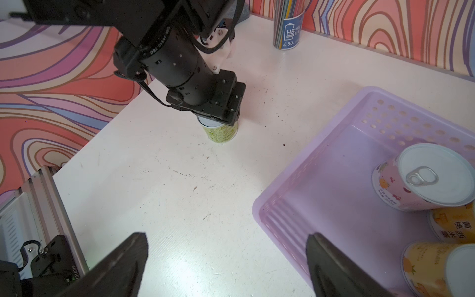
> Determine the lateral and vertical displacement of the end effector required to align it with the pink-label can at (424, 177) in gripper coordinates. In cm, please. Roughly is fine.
25 right, then 4 down
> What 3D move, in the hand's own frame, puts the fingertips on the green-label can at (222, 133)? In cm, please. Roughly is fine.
2 left, then 4 down, then 24 forward
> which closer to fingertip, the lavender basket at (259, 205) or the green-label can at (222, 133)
lavender basket
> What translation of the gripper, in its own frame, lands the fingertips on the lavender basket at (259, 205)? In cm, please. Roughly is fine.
4 right, then 7 down, then 10 forward
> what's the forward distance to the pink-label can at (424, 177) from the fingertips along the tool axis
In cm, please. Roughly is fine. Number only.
11
